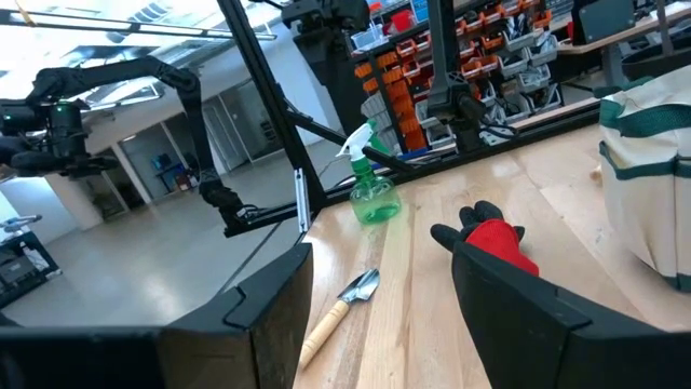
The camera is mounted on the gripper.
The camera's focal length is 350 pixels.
Operator: Along the camera's axes (x right, y down, z forward), how many m is the wooden handle from the gripper's fingertips in x, in y, and in z? Make each value positive if it lies on that axis's positive side of the fingertips.
Robot: [-0.038, 0.131, 0.276]
Operator: Position of the trowel w.r.t. the fingertips, camera axes x right, y down, z forward, in m.
Robot: [0.010, 0.098, 0.344]
